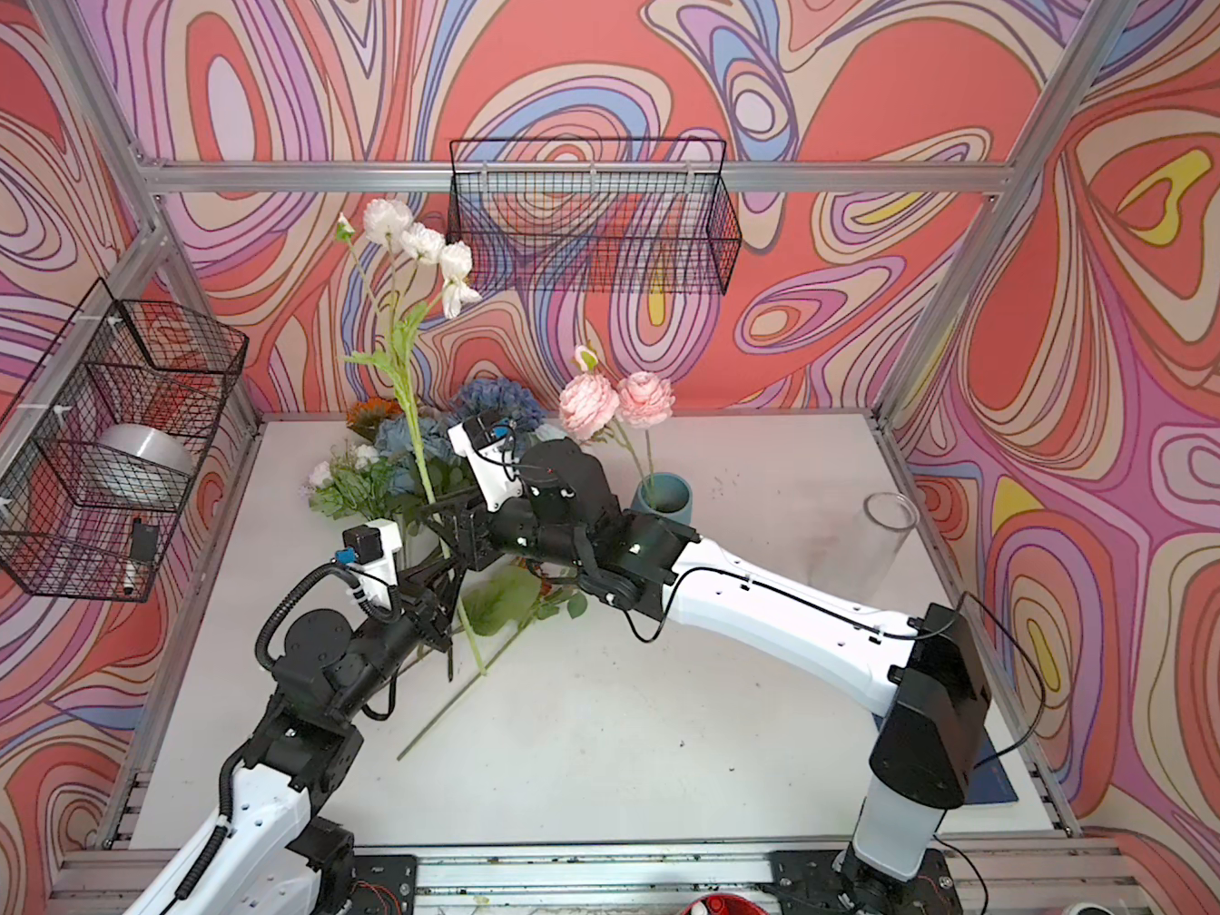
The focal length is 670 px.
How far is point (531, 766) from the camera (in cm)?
84.3
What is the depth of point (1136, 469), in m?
0.754
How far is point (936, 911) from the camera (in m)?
0.729
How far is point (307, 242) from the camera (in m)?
1.023
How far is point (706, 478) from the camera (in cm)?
114.5
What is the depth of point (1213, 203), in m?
0.671
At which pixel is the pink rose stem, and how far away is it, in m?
(593, 407), 0.743 m
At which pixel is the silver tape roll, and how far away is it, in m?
(142, 464), 0.712 m
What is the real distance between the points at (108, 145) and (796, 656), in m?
1.009
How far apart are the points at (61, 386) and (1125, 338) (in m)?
1.205
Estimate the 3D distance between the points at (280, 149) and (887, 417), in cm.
114.3
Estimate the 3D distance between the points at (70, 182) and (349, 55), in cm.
37.4
